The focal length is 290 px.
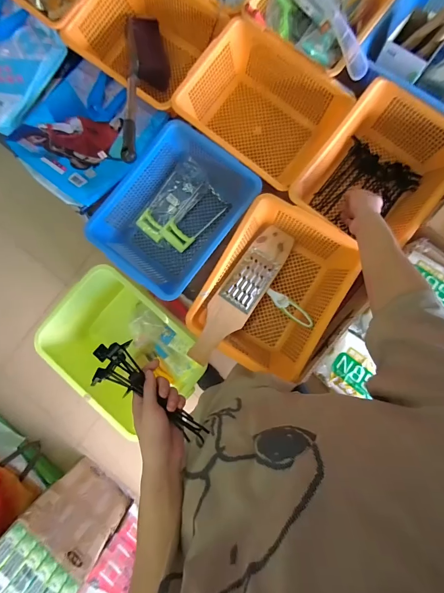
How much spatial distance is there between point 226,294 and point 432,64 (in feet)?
2.607

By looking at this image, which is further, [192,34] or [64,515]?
[64,515]

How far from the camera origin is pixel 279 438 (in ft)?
1.231

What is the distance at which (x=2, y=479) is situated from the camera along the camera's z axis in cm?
142.2

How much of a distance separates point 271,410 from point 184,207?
0.581m

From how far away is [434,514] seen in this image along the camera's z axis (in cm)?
19.1

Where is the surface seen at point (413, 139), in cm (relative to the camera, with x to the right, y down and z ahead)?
(48.3, -39.6, 72.4)

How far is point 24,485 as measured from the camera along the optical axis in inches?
54.97

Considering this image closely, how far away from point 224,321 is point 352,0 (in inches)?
36.47

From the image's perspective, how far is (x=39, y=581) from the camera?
101.9cm

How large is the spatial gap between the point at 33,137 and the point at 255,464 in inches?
36.39

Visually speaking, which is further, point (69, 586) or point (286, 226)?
point (69, 586)

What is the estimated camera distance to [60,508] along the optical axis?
50.48 inches

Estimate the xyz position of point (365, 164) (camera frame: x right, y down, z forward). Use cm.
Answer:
(38.3, -35.1, 76.5)

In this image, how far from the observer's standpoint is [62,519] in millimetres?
1183

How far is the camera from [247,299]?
68.3 centimetres

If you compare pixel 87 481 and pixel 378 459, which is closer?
pixel 378 459

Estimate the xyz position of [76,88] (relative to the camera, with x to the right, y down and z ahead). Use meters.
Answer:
(-0.424, -0.603, 0.817)

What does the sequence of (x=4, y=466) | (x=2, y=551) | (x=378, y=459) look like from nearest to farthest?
(x=378, y=459) → (x=2, y=551) → (x=4, y=466)

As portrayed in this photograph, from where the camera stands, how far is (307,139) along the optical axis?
801 millimetres

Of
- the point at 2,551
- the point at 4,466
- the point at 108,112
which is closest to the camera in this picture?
the point at 108,112

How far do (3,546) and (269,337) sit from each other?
1.195m

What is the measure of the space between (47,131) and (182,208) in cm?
42.3
